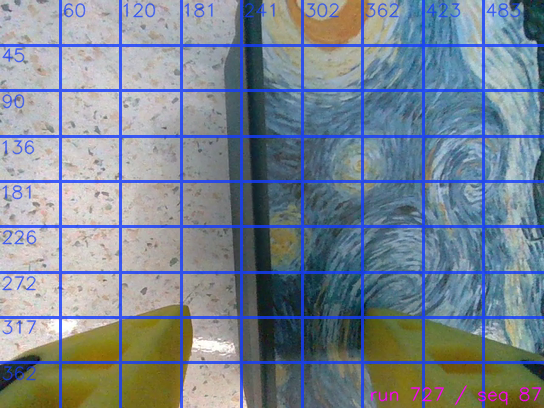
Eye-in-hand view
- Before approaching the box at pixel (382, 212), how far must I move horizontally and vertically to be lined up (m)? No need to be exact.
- 0.03 metres right; 0.03 metres up
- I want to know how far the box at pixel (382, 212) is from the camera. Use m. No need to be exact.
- 0.08 metres
